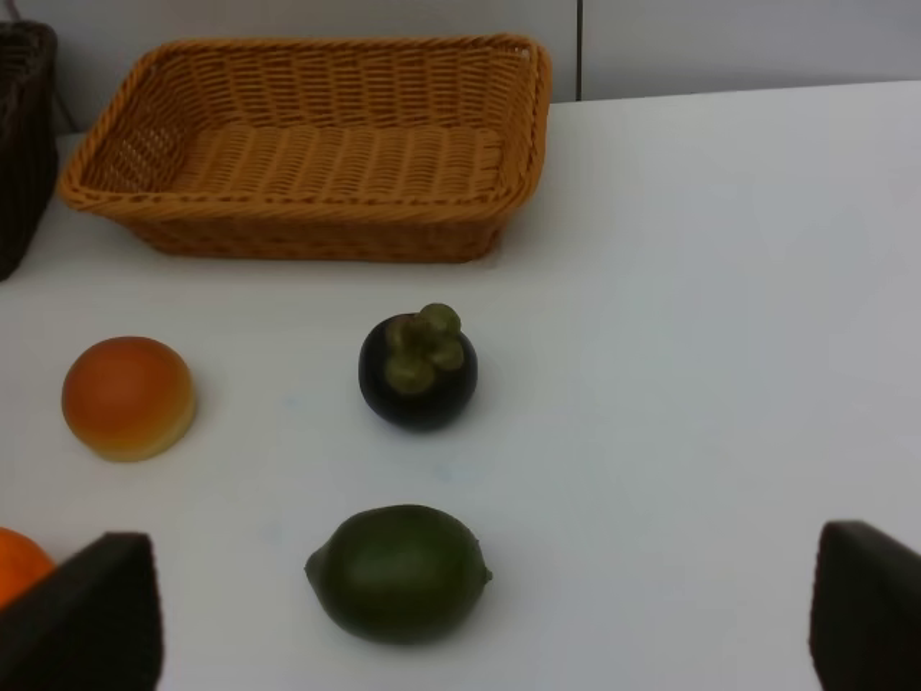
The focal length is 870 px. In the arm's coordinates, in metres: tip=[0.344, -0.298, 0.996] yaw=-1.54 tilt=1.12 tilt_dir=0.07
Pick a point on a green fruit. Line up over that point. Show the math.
Green fruit: pixel (399, 572)
Spot straight below the gripper: below the image
Error right in the image ≈ -0.039 m
Error up in the image ≈ 0.113 m
Image right, in the arm's axes = (cos(yaw), sin(yaw)) = (cos(-1.54), sin(-1.54)) = (0.031, -1.000)
Image up, in the arm's axes = (-sin(yaw), cos(yaw)) = (1.000, 0.031)
Move = error right * image right + error up * image up = -0.039 * (0.031, -1.000) + 0.113 * (1.000, 0.031) = (0.112, 0.043) m
Target = tip + move = (0.344, -0.298) + (0.112, 0.043) = (0.456, -0.255) m
Length of the move = sqrt(0.112^2 + 0.043^2) = 0.120 m
Lined up to begin with (within 0.02 m)? 0.120 >= 0.02, so no
